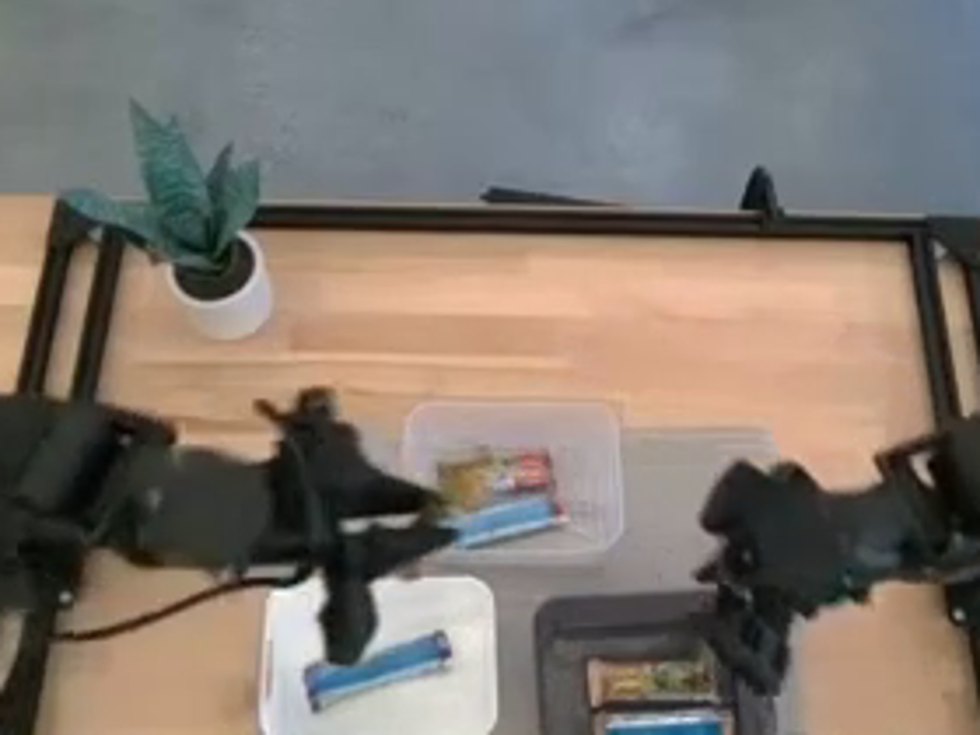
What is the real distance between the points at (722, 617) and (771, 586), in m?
0.05
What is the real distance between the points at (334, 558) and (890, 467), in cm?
34.4
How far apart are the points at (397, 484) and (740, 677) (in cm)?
25.6
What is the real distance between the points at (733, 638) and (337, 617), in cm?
25.2
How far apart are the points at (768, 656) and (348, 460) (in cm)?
29.9
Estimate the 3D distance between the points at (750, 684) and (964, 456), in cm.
19.8
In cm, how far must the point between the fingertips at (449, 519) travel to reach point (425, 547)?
3.0
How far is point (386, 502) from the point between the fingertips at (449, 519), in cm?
4.4
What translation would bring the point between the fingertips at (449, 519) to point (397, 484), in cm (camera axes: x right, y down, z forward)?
-3.4, -2.5, -1.4
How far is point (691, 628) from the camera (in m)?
0.81
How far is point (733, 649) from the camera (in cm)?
70.8
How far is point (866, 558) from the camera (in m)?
0.63
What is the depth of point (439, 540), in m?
0.74
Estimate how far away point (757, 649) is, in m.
0.71
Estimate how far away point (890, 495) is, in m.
0.67
